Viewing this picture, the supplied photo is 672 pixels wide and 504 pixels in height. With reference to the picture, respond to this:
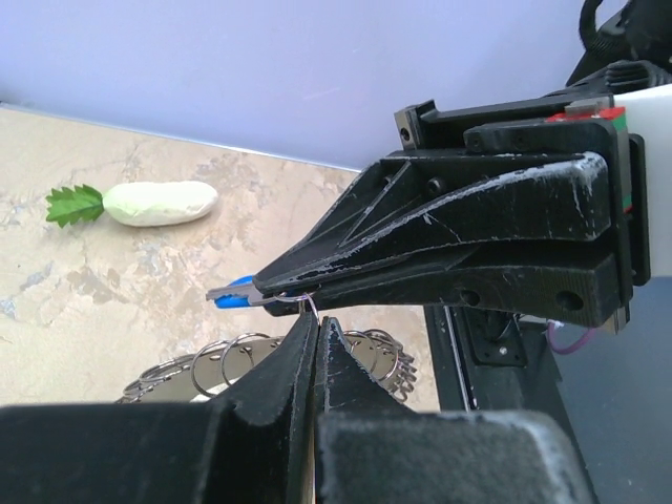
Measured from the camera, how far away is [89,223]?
0.49m

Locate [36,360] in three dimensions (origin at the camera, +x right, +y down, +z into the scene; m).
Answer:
(-0.286, 0.098, 0.377)

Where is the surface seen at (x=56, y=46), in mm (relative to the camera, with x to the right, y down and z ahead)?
(-415, -302, 587)

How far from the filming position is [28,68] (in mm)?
609

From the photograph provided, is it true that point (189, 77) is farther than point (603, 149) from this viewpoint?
Yes

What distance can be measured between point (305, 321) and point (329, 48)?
561 millimetres

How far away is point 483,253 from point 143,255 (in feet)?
1.46

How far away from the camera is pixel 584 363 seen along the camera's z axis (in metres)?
0.52

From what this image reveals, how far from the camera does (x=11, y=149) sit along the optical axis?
21.31 inches

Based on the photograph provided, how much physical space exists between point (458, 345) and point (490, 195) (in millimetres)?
413

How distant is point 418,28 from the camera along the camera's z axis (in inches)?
22.53

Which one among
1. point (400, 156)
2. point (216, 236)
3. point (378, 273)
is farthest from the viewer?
point (216, 236)

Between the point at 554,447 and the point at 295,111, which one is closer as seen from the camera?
the point at 554,447

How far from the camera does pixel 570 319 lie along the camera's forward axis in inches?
4.94

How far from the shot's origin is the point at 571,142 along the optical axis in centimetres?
11.2

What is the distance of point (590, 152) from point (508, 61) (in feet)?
1.94

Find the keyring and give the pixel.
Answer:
[233, 363]

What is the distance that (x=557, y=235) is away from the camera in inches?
4.54
